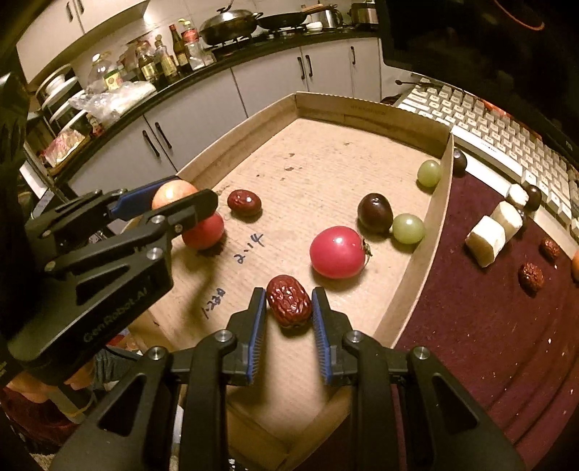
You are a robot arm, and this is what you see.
am i right that the spot at pixel (x=350, y=268) is further from camera than the spot at pixel (x=322, y=62)
True or false? False
I need the actual distance from the spot at pixel (x=298, y=392) to the spot at pixel (x=278, y=358), not the on-screen one. About 1.0 inches
Compare the depth of the spot at pixel (x=278, y=358) and the spot at pixel (x=342, y=183). Which is farther? The spot at pixel (x=342, y=183)
